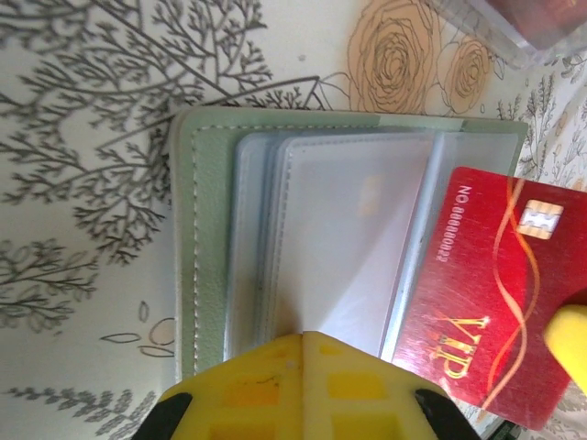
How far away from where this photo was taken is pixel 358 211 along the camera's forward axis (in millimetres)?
101

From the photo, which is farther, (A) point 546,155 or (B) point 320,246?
(A) point 546,155

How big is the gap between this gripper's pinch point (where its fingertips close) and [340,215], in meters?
0.04

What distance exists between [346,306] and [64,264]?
0.258ft

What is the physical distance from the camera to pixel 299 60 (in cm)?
7.9

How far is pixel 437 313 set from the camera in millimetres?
129

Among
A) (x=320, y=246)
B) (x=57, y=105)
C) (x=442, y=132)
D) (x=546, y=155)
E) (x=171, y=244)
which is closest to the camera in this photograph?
(x=57, y=105)

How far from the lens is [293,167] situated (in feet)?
0.26

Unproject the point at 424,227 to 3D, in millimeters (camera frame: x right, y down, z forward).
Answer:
(46, 3, 127)

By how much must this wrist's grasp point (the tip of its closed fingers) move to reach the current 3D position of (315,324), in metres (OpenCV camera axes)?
(0.004, -0.004, 0.011)

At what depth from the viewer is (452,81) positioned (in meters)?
0.12

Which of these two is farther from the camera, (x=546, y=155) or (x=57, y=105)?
(x=546, y=155)

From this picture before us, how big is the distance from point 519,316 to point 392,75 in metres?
0.09

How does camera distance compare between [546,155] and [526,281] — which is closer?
[526,281]

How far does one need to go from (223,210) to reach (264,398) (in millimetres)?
38

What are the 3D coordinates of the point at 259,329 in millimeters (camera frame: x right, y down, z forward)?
(-10, 28, 91)

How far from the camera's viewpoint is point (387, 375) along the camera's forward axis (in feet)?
0.23

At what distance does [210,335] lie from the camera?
86mm

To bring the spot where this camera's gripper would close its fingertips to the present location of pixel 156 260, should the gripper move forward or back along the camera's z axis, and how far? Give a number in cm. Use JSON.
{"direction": "back", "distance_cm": 2.1}

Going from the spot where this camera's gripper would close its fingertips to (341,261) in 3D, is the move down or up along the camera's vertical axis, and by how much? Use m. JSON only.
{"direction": "up", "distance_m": 0.022}

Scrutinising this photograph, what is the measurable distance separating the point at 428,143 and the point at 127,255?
0.10m

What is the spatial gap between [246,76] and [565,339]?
0.12 metres

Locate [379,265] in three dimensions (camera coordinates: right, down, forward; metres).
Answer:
(0.028, 0.015, 0.120)

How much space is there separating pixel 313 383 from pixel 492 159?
0.13 m

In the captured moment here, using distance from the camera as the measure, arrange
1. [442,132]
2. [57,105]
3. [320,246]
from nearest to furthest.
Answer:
1. [57,105]
2. [320,246]
3. [442,132]

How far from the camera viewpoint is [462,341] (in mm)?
127

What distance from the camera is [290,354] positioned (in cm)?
7.9
